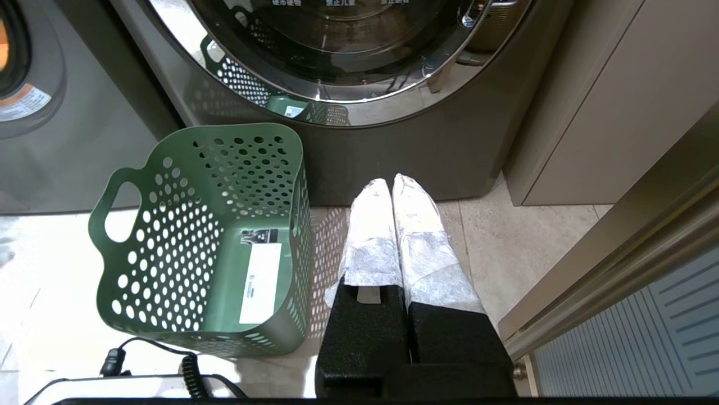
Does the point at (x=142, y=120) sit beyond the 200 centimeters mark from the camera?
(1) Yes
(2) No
2
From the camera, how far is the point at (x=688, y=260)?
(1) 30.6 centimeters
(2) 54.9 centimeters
1
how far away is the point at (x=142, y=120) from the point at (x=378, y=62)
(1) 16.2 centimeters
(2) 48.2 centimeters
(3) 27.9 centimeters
2
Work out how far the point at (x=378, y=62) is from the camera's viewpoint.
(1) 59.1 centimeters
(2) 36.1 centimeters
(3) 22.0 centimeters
1
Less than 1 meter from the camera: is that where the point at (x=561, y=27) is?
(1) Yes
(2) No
1
